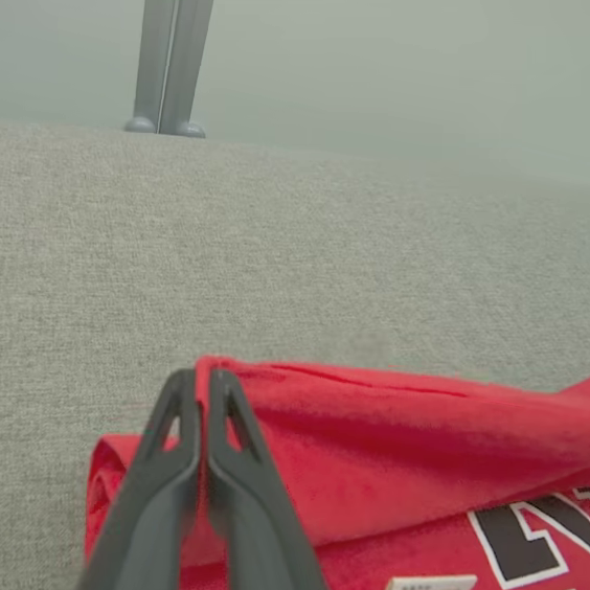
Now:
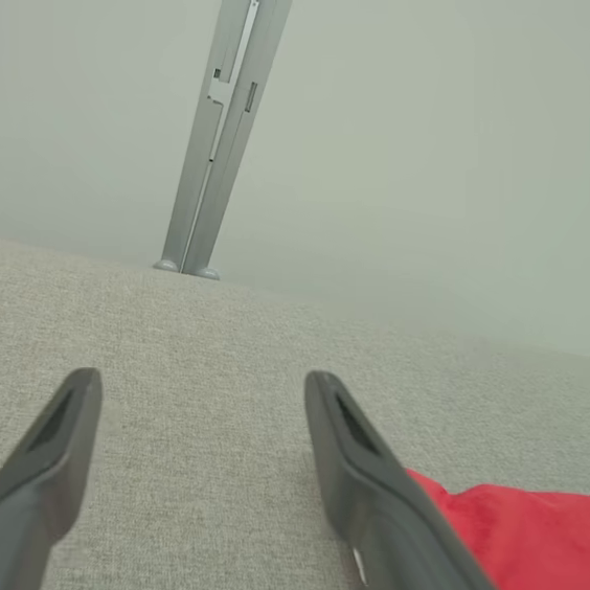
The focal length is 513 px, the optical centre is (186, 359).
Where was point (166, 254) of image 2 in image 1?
[139, 110]
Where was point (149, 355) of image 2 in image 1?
[153, 256]
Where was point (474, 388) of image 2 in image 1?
[536, 248]
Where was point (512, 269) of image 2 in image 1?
[537, 91]
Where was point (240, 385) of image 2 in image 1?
[273, 282]
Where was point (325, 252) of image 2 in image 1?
[326, 89]
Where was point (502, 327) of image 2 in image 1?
[520, 162]
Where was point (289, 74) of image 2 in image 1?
out of view
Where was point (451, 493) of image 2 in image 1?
[539, 389]
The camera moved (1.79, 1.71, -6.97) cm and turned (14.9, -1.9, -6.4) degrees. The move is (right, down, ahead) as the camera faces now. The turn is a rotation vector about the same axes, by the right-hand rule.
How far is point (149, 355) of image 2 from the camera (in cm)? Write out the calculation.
In image 1: (153, 256)
Lens distortion: small
With the camera's turn undone = (153, 256) rotated by (-14.9, 1.9, 6.4) degrees = (175, 389)
Parallax in y = 389 - 355 = 34 px
Pixels from centre = 389 - 359 = 30 px
Depth = (focal length × move down - pixels from centre × move ahead) / parallax = (513 × 1.71 - 30 × (-6.97)) / 34 = (877.23 - (-209.1)) / 34 = 1086.33 / 34 = 32.0 cm
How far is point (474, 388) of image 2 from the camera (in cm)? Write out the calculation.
In image 1: (536, 248)
Lens distortion: small
With the camera's turn undone = (536, 248) rotated by (-14.9, 1.9, 6.4) degrees = (560, 423)
Parallax in x = 560 - 474 = 86 px
Pixels from centre = 560 - 186 = 374 px
Depth = (focal length × move right - pixels from centre × move ahead) / parallax = (513 × 1.79 - 374 × (-6.97)) / 86 = (918.27 - (-2606.78)) / 86 = 3525.05 / 86 = 41.0 cm
